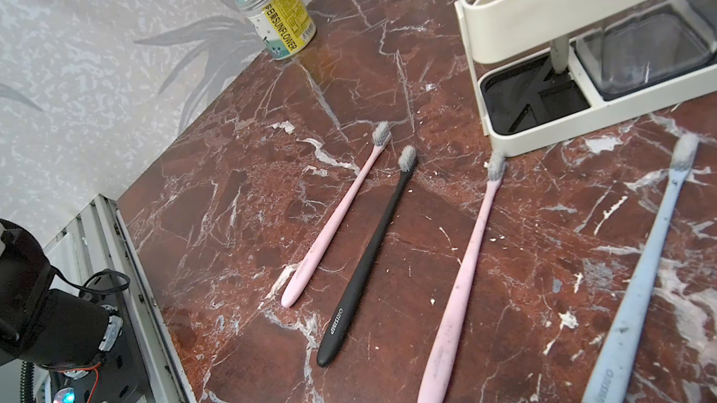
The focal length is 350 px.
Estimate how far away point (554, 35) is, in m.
0.201
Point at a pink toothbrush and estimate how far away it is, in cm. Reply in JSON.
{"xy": [446, 341], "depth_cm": 21.9}
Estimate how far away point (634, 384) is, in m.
0.177
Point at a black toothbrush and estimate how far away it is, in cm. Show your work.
Location: (345, 308)
Edge pixels: (321, 366), (414, 148)
Span in the image = √((414 − 321)² + (366 − 148)²) = 237 px
Actual span ≈ 18.3 cm
Depth = focal length × actual span / span in the image = 350 × 18.3 / 237 = 27.0 cm
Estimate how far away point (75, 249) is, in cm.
52.1
